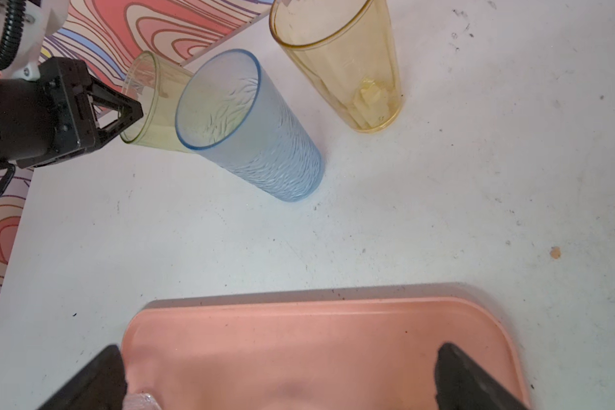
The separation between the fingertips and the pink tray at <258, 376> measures 9 inches.
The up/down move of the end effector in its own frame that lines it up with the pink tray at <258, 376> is 8 inches down.
